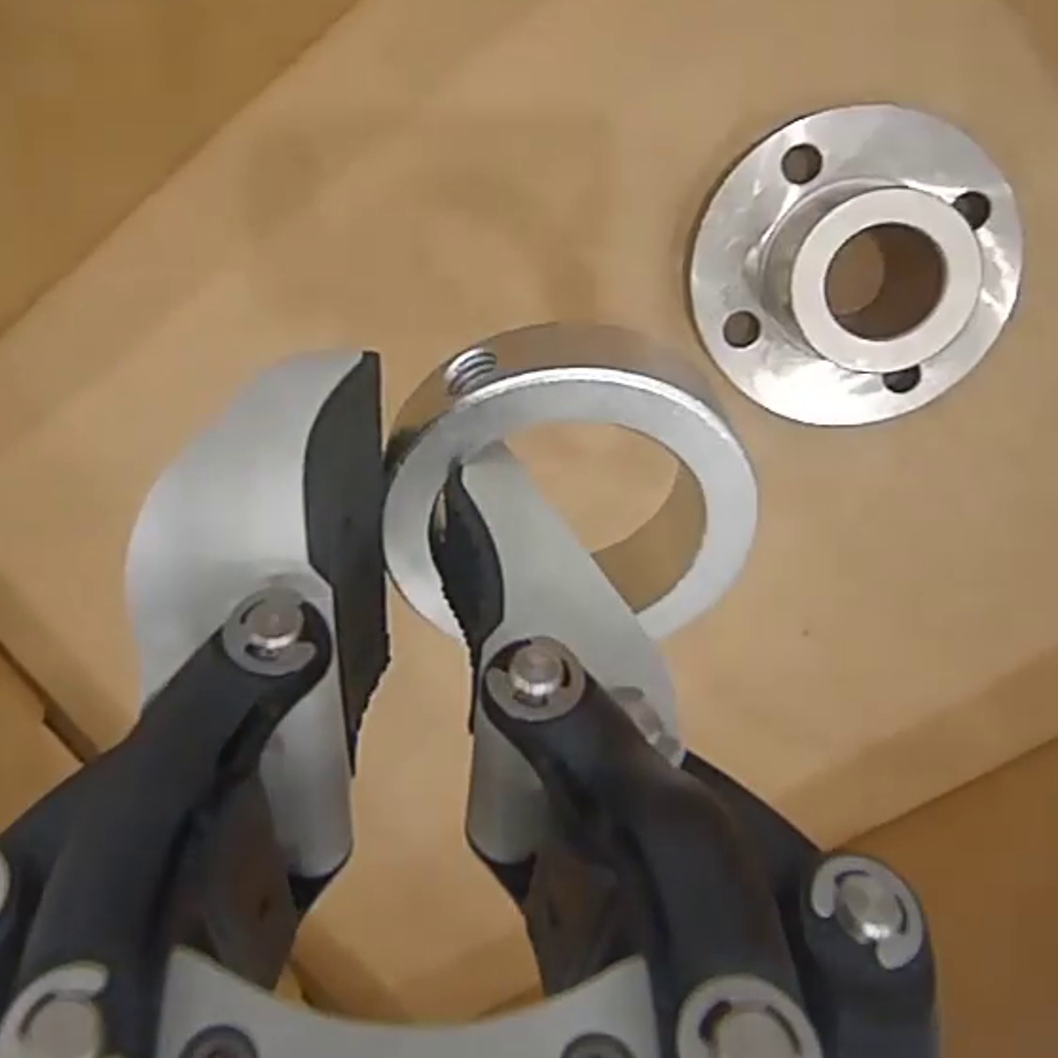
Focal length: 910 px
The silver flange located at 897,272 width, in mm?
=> about 55 mm
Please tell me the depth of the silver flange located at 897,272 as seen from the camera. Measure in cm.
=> about 15.7 cm
